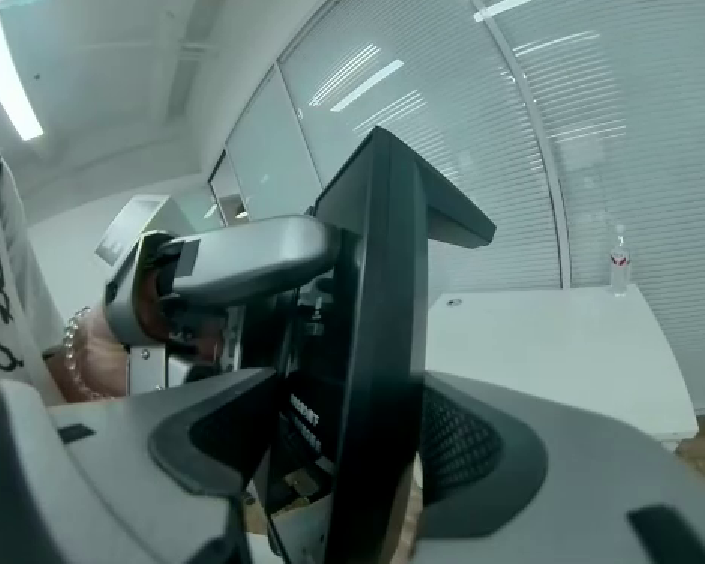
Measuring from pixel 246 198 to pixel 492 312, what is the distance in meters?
2.127

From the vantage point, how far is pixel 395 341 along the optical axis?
0.309 ft

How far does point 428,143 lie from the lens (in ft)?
2.625

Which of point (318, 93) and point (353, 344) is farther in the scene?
point (318, 93)

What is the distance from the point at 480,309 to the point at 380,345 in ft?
2.855

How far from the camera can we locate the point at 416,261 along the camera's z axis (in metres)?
0.102

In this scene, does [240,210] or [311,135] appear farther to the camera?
[240,210]

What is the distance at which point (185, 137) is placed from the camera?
2.312 meters

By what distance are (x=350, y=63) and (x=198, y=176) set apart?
8.737 ft

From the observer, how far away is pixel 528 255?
0.744 m

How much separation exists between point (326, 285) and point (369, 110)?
1.103m

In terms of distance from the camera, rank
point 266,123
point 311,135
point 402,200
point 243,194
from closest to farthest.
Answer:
point 402,200 < point 311,135 < point 266,123 < point 243,194

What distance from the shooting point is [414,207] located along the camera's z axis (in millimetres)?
104

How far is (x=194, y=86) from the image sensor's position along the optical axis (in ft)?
5.999

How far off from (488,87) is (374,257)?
3.070 ft

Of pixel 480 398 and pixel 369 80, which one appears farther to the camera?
pixel 369 80

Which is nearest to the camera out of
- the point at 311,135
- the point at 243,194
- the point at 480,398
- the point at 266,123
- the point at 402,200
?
the point at 480,398

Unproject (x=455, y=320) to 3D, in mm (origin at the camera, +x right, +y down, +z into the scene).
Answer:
(393, 150, 826)

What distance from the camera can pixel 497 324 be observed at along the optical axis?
27.47 inches

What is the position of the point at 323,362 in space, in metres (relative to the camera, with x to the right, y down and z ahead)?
(-0.013, 0.037, 0.101)

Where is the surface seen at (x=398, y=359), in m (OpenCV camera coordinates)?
(0.019, 0.033, 0.093)

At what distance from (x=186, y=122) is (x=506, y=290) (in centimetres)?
396.3

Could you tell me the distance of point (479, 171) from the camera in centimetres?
73.3
